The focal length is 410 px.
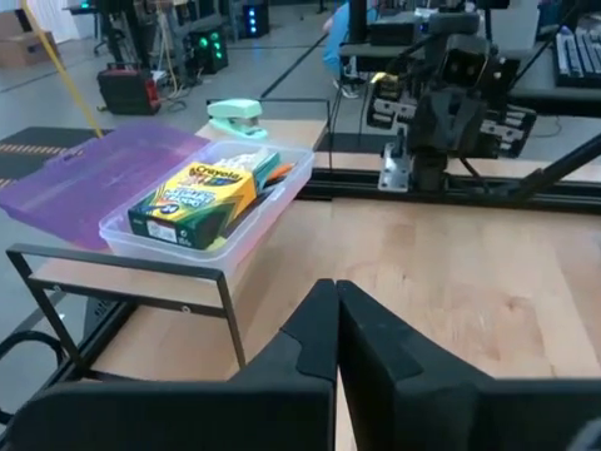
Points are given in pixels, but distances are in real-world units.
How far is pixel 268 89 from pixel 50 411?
422.1 cm

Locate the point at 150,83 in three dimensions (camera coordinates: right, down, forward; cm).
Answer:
(-135.7, -129.0, 367.6)

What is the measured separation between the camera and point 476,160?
792 millimetres

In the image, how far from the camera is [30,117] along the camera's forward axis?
3.860m

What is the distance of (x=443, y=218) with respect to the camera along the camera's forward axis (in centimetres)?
64.3

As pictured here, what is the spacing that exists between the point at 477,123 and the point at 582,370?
0.281 m

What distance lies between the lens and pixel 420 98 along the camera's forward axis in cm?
48.6

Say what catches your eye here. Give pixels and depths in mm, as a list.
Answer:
- crayons (200, 196): 362 mm

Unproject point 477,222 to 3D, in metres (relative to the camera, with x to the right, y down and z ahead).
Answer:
(0.275, -0.005, 0.627)

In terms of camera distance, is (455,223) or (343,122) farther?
(343,122)

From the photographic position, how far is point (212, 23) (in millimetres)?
4638

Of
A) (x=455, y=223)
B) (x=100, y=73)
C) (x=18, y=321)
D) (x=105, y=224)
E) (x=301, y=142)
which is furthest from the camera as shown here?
(x=100, y=73)

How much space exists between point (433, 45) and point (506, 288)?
0.315 meters

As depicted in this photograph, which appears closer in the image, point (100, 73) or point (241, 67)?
point (100, 73)

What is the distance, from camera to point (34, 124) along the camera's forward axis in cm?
369.7

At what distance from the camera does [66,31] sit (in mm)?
4978

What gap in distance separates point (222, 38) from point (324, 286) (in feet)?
16.877

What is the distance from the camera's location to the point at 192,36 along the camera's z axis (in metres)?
4.443
